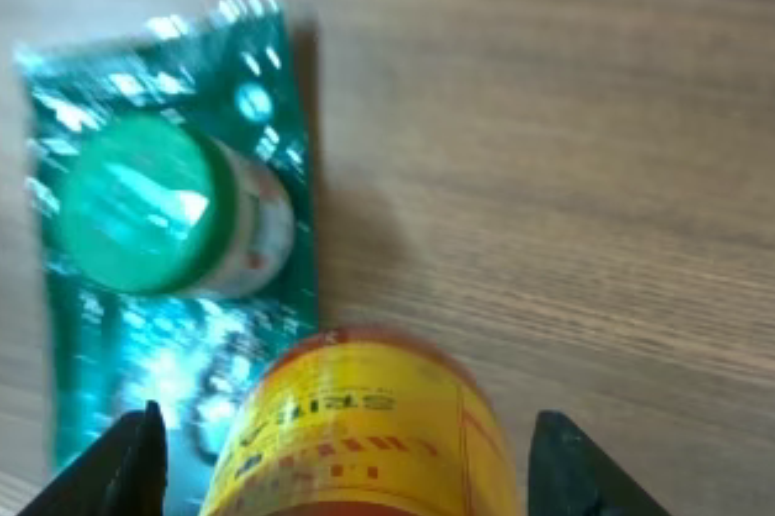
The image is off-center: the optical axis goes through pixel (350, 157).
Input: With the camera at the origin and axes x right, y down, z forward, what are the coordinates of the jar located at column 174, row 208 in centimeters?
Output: (-6.2, 1.8, 28.4)
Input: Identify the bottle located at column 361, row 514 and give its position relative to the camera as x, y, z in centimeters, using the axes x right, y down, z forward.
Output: (0.1, 3.8, 8.6)
